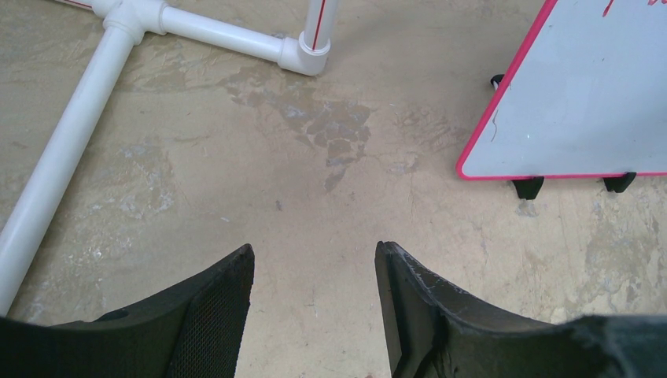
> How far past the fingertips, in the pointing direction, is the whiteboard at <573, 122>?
approximately 199 mm
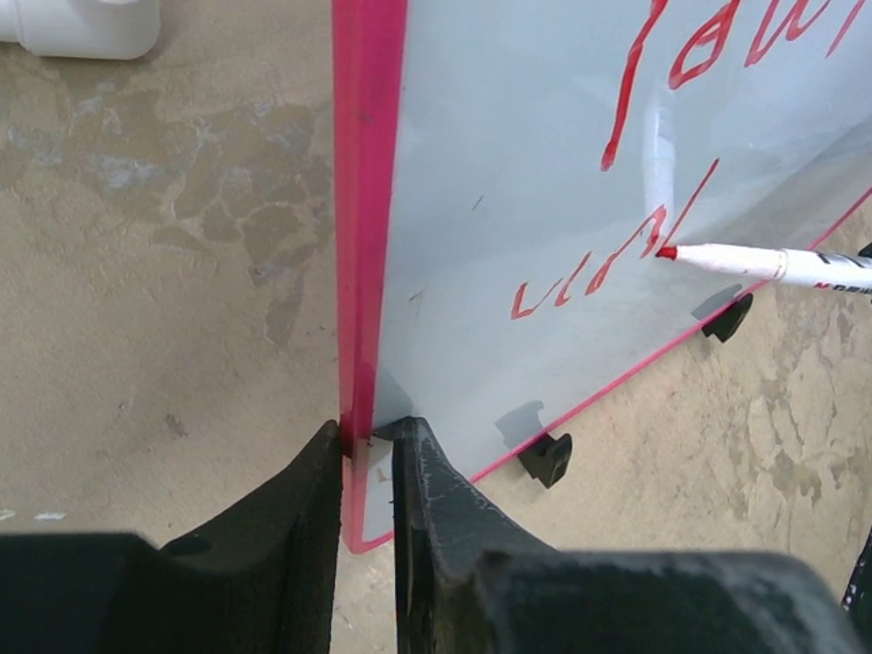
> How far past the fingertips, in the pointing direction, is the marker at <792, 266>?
approximately 42 mm
